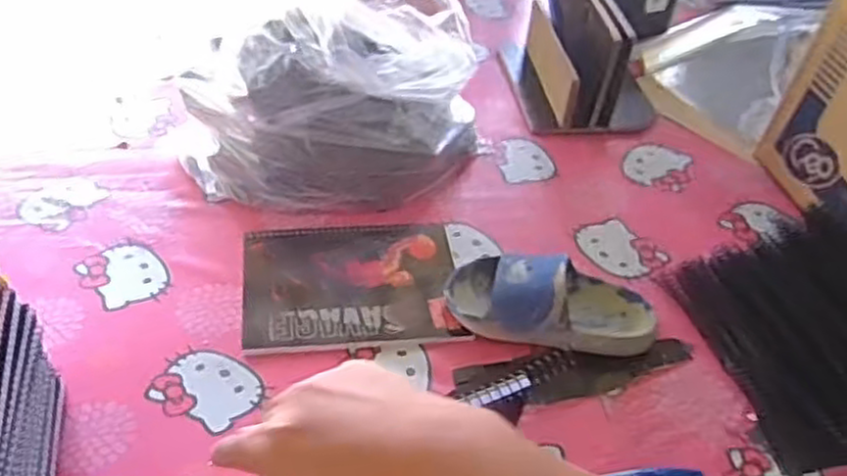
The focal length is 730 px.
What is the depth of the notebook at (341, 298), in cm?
66.7
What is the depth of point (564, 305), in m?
0.591
